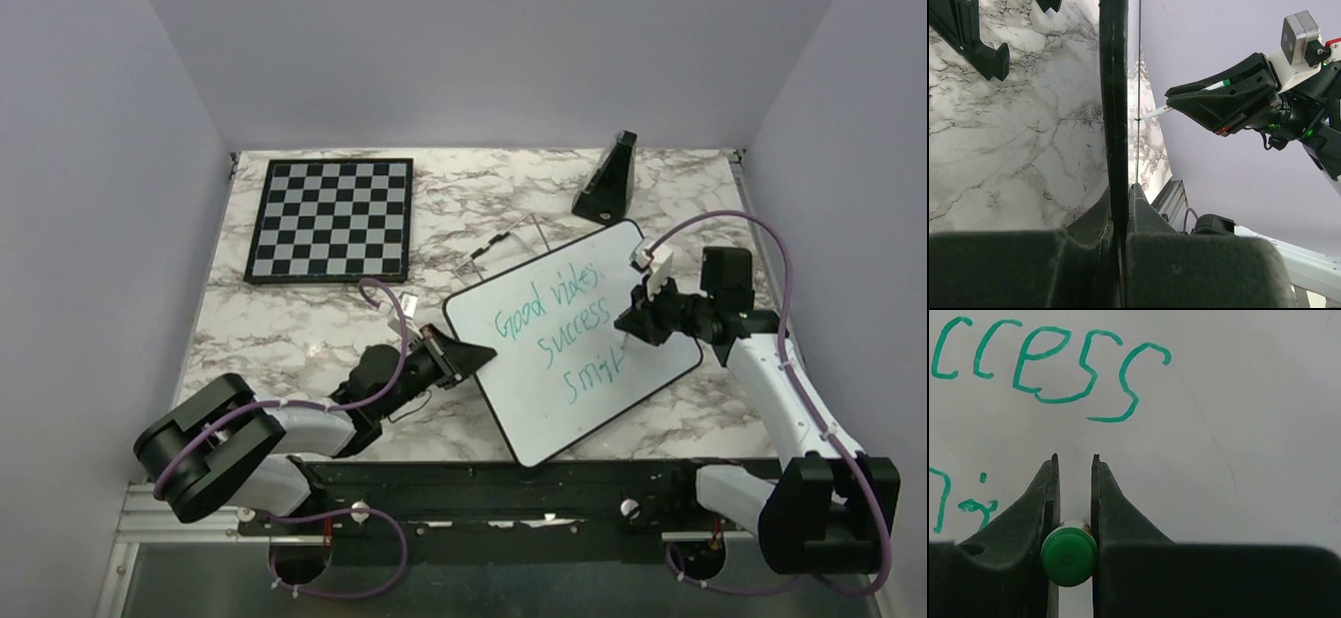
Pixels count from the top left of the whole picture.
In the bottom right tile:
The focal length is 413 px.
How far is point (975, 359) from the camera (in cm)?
18.2
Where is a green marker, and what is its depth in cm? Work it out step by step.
Location: (1069, 554)
Opposite edges: (1042, 562), (1095, 545)
Span in pixels = sqrt((1095 - 1042)**2 + (562 - 545)**2) = 56 px
Actual span ~ 1.1 cm
Distance from the camera = focal length * actual span / span in pixels = 413 * 1.1 / 56 = 8.1 cm
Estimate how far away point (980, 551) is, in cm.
7.6
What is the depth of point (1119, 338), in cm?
17.7
